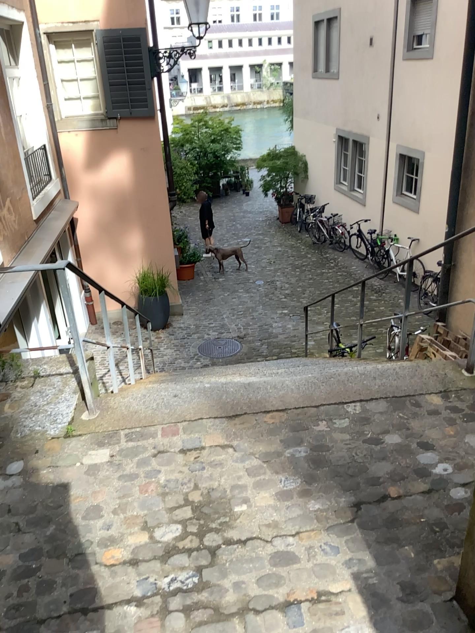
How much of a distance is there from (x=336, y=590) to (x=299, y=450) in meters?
0.78

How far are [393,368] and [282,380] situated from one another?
0.68 metres

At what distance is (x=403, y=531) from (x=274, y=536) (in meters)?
0.51

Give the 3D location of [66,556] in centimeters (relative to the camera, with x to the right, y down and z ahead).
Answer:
(-67, 97, 207)

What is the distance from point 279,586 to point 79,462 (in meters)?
1.16

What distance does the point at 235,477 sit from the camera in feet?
8.00

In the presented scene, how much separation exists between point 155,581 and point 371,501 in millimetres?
944

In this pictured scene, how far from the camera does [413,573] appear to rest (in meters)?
1.92

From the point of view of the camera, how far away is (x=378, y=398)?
2979mm

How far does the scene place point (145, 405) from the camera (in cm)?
306

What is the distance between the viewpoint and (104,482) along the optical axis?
2.43 meters

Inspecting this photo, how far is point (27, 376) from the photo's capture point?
3.38 meters

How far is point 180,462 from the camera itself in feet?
8.34

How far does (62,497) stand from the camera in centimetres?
236

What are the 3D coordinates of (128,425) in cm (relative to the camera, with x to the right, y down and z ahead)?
(-58, 62, 281)

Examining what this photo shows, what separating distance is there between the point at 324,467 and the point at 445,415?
2.56 feet

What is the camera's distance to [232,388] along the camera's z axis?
10.3 ft

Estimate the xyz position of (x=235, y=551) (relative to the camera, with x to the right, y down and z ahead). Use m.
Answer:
(-0.01, 0.95, 2.06)
